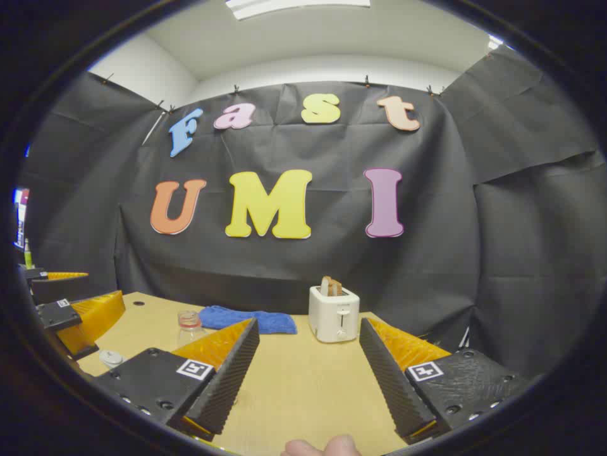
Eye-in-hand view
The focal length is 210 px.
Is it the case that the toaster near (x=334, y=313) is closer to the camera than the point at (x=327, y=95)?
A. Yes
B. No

A.

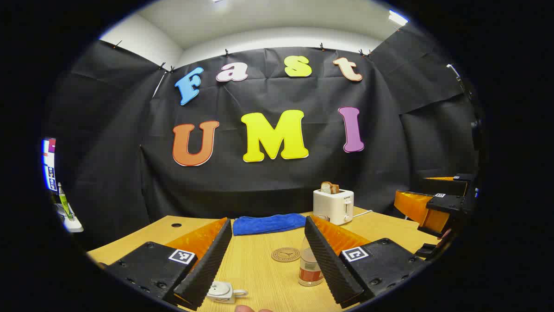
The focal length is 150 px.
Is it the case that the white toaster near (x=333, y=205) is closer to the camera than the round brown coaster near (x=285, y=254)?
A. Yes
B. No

B.

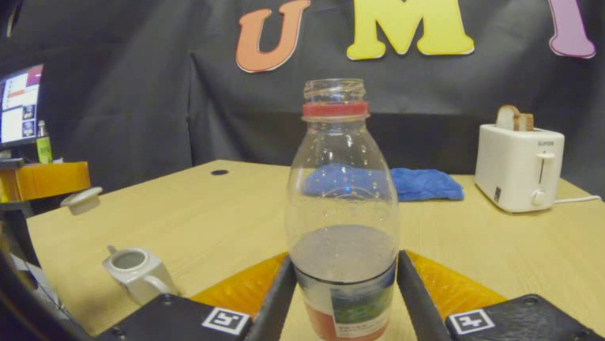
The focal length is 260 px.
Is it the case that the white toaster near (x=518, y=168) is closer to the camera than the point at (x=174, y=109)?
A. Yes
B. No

A.

